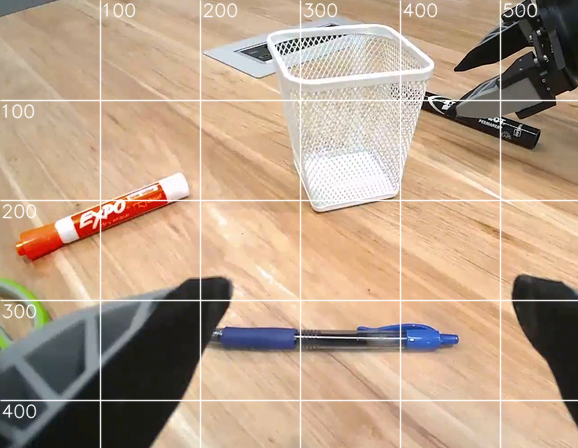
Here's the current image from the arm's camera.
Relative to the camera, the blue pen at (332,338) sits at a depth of 24.2 cm.
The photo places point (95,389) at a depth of 7.5 cm.
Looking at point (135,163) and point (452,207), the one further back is point (135,163).
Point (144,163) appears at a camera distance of 39.2 cm.
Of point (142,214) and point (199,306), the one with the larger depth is point (142,214).
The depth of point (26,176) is 38.6 cm.
